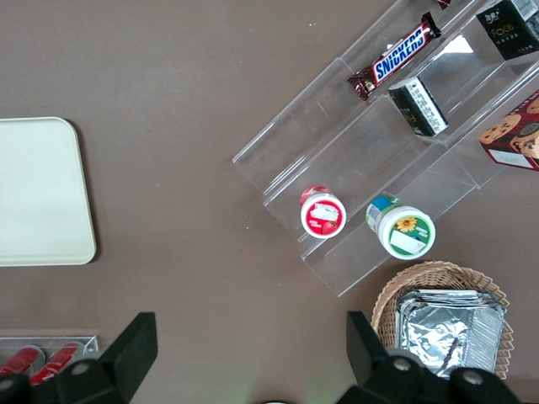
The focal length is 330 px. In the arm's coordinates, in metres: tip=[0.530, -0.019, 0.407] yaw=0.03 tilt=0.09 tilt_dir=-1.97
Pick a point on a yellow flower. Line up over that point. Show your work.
Yellow flower: pixel (407, 223)
Going straight down, the gripper lands at: (277, 182)
Offset right in the picture ≈ 0.139 m
Offset up in the picture ≈ -0.009 m
Picture right, in the arm's axes = (cos(yaw), sin(yaw)) = (cos(0.03), sin(0.03)) = (1.000, 0.030)
Picture up, in the arm's axes = (-sin(yaw), cos(yaw)) = (-0.030, 1.000)
Move = offset right × picture right + offset up × picture up = 0.139 × (1.000, 0.030) + (-0.009) × (-0.030, 1.000) = (0.139, -0.005) m
New position = tip + move = (0.530, -0.019) + (0.139, -0.005) = (0.669, -0.024) m
Distance to move = √(0.139² + (-0.005)²) = 0.139 m
Already lined up (within 0.02 m)? 0.139 ≥ 0.02, so no
